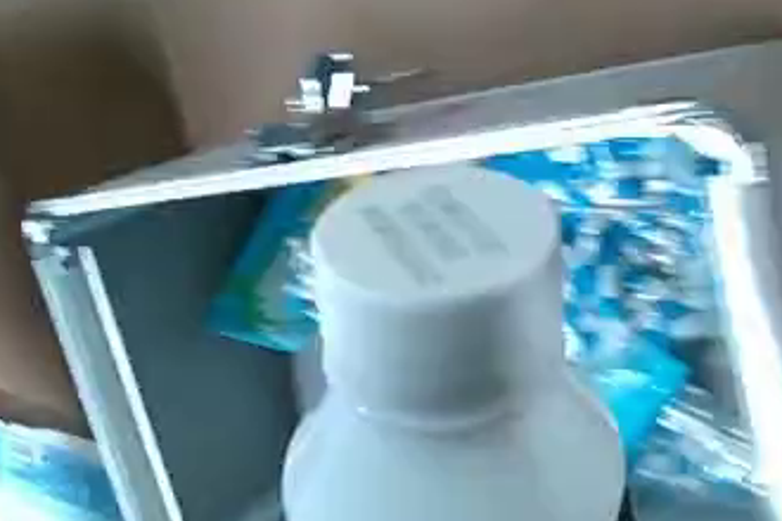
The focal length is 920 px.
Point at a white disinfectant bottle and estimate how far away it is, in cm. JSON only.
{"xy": [453, 436], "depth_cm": 10.4}
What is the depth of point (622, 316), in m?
0.294
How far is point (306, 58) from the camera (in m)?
0.386
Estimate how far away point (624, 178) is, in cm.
28.2
